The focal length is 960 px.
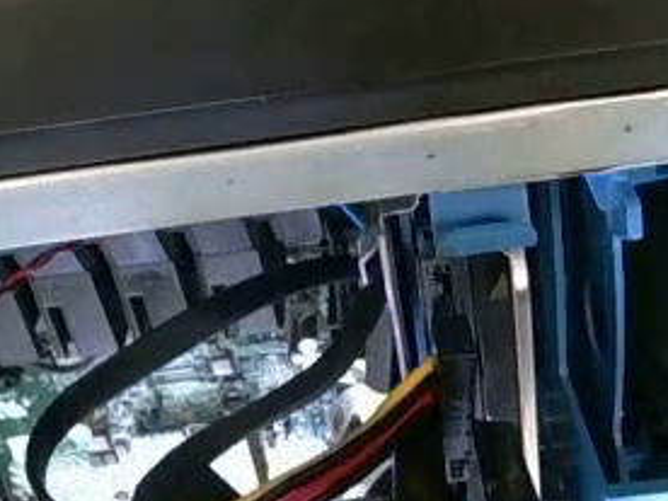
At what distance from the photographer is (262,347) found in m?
0.346

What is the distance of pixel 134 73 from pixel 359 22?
30 millimetres

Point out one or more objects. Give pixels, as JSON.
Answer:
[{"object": "disk", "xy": [482, 395]}, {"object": "nearby cables", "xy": [315, 478]}]

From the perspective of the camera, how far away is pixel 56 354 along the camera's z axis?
0.250m

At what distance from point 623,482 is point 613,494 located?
0.017 metres

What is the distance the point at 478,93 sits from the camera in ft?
0.425

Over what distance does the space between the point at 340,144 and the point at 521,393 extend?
7.7 centimetres

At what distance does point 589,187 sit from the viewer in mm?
178

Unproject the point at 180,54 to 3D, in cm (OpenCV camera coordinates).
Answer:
(-2.0, -2.6, 12.5)

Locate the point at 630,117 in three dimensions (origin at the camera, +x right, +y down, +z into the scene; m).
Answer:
(0.042, -0.019, 0.132)

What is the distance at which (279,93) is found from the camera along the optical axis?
128 mm

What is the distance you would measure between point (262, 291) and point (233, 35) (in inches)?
3.75

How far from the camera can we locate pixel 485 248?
0.505ft

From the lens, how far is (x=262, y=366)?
1.151 feet

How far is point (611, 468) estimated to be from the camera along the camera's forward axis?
215 millimetres
